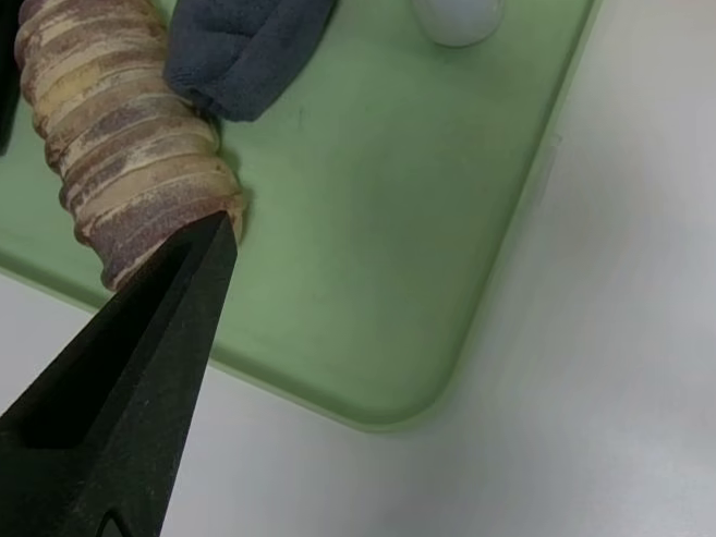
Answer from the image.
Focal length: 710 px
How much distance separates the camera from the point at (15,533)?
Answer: about 6.6 cm
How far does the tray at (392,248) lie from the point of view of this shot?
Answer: about 29.9 cm
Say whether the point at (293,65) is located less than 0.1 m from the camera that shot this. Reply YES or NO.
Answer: NO
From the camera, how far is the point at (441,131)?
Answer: about 30.1 cm
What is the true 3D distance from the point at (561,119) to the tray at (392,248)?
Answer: about 9.0 cm
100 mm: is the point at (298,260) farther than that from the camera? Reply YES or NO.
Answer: YES
